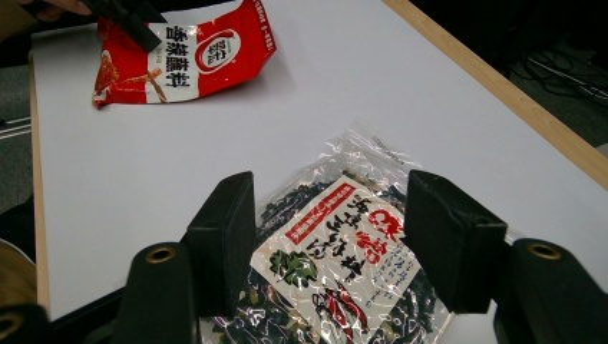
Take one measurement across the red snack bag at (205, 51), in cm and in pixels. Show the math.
True size ≈ 20.2 cm
Edge pixels: (100, 65), (273, 42)
Apparent size = √((273 − 100)² + (65 − 42)²) = 175 px
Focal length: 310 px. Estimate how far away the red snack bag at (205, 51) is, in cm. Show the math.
Distance = focal length × true size / apparent size = 310 × 20.2 / 175 = 35.8 cm
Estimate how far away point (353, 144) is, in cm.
33.4
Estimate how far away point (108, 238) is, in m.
0.26
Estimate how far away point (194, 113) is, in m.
0.35
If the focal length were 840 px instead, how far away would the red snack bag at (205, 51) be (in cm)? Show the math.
Distance = focal length × true size / apparent size = 840 × 20.2 / 175 = 97.0 cm
